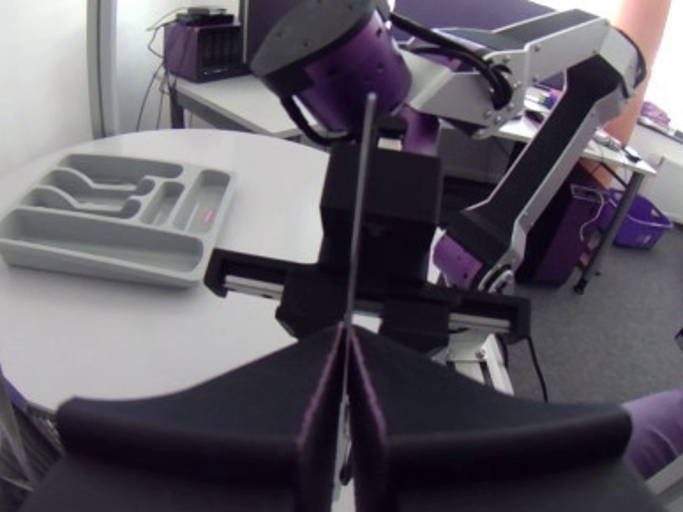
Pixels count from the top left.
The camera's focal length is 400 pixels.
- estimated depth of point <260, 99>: 1.143 m
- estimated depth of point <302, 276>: 0.179 m
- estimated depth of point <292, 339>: 0.457 m
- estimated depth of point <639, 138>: 2.288 m
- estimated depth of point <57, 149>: 0.921 m
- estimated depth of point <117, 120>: 0.831 m
